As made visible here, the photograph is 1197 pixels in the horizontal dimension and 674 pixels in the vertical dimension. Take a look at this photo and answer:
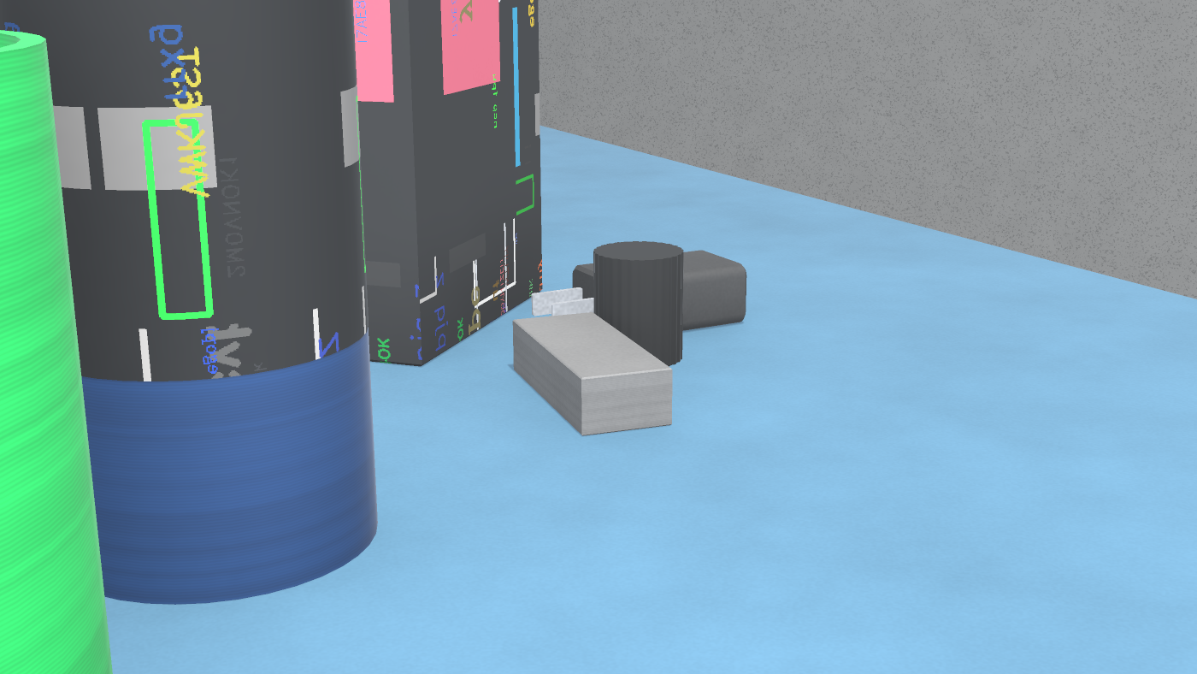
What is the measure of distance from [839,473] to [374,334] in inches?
5.43

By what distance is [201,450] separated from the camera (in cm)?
24.1

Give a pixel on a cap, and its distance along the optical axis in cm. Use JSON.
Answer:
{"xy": [642, 294], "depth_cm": 37.3}

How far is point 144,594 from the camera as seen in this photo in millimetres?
247

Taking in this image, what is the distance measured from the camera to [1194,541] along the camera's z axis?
0.890 feet

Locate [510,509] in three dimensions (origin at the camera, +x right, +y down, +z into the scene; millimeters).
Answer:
(-18, 34, 288)

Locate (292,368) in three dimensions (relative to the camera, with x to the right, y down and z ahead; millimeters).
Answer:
(-52, 5, 245)

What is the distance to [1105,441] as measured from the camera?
12.77 inches

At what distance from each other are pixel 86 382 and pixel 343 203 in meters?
0.052

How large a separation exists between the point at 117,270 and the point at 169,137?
0.024m

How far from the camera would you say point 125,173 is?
0.746 ft

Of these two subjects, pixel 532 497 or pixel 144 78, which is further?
pixel 532 497

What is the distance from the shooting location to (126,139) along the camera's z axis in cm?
22.6

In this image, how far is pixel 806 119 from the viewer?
2811 mm

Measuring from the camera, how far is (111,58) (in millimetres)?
223

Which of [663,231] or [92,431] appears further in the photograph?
[663,231]

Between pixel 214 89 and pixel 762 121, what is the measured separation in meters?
2.688

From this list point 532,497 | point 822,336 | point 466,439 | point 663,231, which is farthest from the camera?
point 663,231
